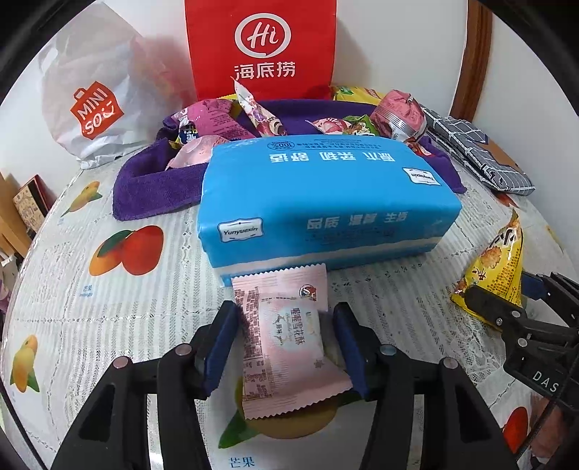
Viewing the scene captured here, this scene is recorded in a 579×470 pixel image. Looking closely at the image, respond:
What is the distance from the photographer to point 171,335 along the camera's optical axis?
4.40 inches

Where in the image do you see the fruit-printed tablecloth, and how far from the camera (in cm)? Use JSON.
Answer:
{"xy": [119, 307], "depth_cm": 12.1}

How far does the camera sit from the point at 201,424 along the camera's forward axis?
0.256 ft

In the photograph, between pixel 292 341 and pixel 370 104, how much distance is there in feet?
1.259

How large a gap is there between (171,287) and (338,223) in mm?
112

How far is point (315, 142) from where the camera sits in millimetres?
128

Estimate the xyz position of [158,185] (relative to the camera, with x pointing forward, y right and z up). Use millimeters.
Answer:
(157, -105, 55)

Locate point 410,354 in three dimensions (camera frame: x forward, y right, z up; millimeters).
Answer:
(103, 72, -59)

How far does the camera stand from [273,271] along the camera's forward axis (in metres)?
0.122

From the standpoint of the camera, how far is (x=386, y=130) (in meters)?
0.184

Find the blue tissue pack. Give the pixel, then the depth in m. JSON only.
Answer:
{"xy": [318, 195], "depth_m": 0.098}

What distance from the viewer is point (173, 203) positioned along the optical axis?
0.556 feet

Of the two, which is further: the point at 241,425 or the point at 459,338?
the point at 459,338

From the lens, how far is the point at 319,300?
0.116 meters

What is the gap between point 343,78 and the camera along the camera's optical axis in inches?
14.51

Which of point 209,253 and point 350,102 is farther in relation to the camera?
point 350,102

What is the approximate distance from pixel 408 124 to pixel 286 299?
0.639ft

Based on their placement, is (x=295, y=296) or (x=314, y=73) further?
(x=314, y=73)

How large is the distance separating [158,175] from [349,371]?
0.619ft
